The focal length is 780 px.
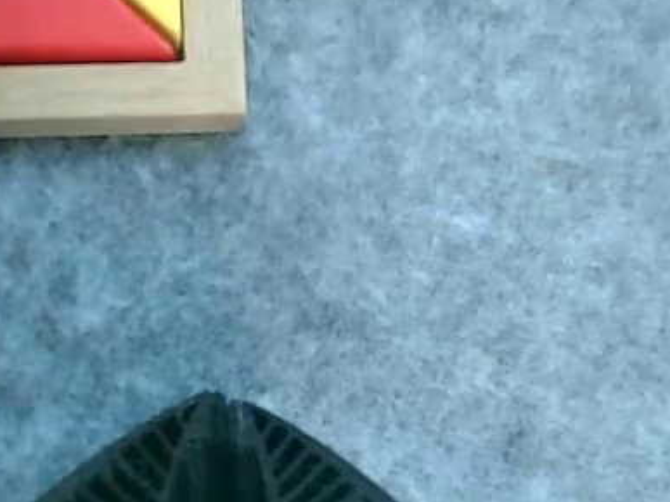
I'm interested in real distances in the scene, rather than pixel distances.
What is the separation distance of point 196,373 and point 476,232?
0.183 feet

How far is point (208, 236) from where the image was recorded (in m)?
0.13

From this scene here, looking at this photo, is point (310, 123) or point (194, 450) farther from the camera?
point (310, 123)

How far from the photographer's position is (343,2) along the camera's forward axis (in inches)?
5.70

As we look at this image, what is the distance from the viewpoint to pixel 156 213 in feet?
0.44

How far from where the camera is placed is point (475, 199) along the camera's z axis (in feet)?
0.47

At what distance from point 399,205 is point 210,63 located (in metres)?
0.04

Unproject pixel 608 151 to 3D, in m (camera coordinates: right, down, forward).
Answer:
(0.050, -0.018, 0.150)

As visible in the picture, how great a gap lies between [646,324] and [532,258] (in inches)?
0.94

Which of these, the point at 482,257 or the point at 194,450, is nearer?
the point at 194,450

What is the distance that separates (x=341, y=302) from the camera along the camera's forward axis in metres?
0.14

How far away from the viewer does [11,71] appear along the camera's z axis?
0.404ft

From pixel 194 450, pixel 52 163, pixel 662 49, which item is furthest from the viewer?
pixel 662 49

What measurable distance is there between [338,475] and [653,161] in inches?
3.48

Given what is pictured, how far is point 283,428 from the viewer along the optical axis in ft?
0.37

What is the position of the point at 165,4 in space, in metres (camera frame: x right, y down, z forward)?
(-0.028, -0.041, 0.129)

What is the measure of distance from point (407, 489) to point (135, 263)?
6.0 centimetres

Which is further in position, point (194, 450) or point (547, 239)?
point (547, 239)

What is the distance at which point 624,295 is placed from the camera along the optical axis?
0.479 ft

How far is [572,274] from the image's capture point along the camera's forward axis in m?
0.14

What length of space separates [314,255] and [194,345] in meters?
0.03

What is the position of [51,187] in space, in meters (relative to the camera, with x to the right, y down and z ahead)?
(-0.048, -0.011, 0.130)

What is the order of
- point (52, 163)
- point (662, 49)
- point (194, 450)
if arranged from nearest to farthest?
point (194, 450) → point (52, 163) → point (662, 49)
